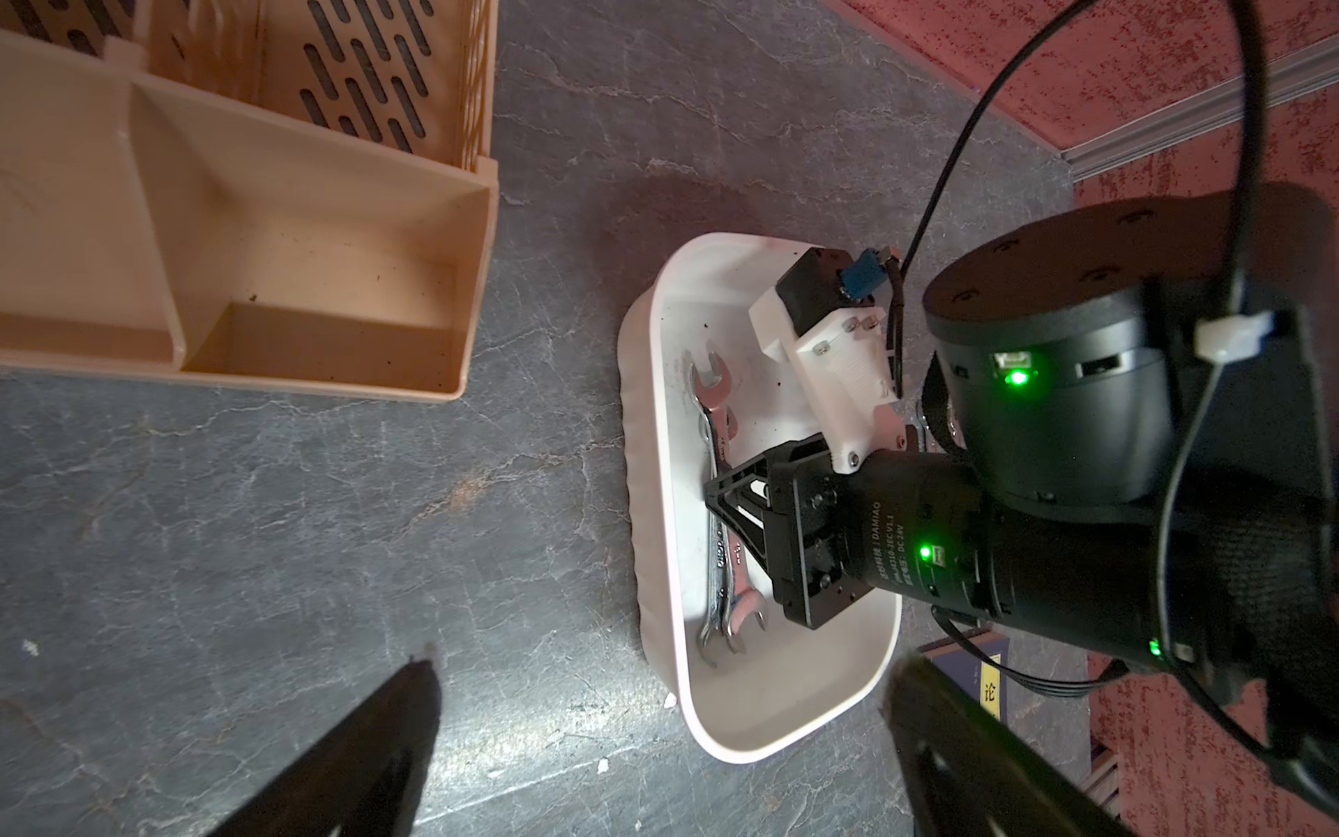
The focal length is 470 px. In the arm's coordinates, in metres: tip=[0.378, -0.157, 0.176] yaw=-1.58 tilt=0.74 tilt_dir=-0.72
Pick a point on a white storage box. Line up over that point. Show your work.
White storage box: pixel (778, 690)
Where the gripper would land: (497, 544)
Gap right in the image ≈ 0.152 m
Gap up in the image ≈ -0.087 m
Image right, in the arm's axes = (cos(yaw), sin(yaw)) = (cos(-1.58), sin(-1.58)) = (-0.009, -1.000)
Image up, in the arm's axes = (-sin(yaw), cos(yaw)) = (1.000, -0.009)
Move = gap right × image right + gap up × image up = 0.152 × (-0.009, -1.000) + (-0.087) × (1.000, -0.009) = (-0.088, -0.151) m
Target = tip + move = (0.378, -0.157) + (-0.088, -0.151) = (0.290, -0.308) m
Distance to move = √((-0.088)² + (-0.151)²) = 0.175 m
Lined up before the move (within 0.02 m)? 0.175 ≥ 0.02, so no
